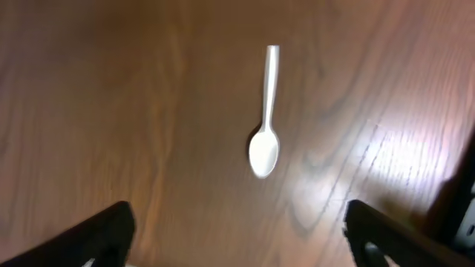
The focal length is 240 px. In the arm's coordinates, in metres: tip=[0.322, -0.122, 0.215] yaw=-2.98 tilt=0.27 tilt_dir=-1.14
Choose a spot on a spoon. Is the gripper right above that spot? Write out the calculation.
Spoon: pixel (264, 141)
Where the gripper would land: (249, 130)
Error right in the image ≈ 0.021 m
Error up in the image ≈ -0.015 m
Image right, in the arm's axes = (cos(yaw), sin(yaw)) = (cos(-2.98), sin(-2.98)) = (-0.987, -0.161)
Image up, in the arm's axes = (-sin(yaw), cos(yaw)) = (0.161, -0.987)
Move = error right × image right + error up × image up = 0.021 × (-0.987, -0.161) + (-0.015) × (0.161, -0.987) = (-0.023, 0.011) m
New position = tip + move = (0.322, -0.122) + (-0.023, 0.011) = (0.299, -0.111) m
Length of the move = √((-0.023)² + 0.011²) = 0.025 m
Lined up (within 0.02 m)? 0.025 ≥ 0.02, so no
